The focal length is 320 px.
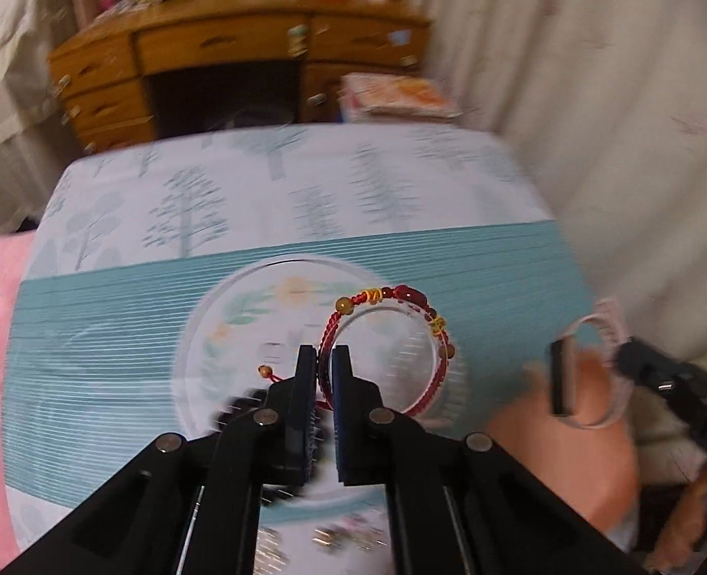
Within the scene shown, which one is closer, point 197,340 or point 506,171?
point 197,340

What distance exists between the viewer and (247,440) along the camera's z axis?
6.6cm

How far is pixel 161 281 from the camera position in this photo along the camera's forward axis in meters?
0.240

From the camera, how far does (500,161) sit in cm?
40.2

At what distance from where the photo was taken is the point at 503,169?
1.291 ft

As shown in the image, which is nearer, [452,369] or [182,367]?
[182,367]

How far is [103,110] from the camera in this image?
0.659 meters

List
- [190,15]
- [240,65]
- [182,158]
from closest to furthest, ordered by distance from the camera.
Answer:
[182,158] → [190,15] → [240,65]

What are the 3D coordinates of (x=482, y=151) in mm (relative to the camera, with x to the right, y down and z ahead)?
(193, -194, 405)

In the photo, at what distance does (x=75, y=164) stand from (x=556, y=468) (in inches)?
26.28

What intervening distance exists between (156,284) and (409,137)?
1.166 ft

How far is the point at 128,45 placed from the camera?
51.7 cm

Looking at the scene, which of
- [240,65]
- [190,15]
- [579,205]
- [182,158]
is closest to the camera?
[182,158]

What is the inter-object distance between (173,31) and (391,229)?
854 mm

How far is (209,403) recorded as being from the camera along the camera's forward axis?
20.3cm

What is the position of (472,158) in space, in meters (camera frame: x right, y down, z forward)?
(0.168, -0.174, 0.391)

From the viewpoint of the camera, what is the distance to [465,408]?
0.755 ft

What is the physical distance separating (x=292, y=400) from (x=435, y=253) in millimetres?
243

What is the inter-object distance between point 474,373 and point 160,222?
324 millimetres

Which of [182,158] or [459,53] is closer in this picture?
[182,158]

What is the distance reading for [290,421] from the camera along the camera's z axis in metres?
0.077

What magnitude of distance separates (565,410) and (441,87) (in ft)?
3.060

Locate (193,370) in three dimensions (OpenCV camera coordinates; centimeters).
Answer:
(-11.9, 6.5, 21.2)
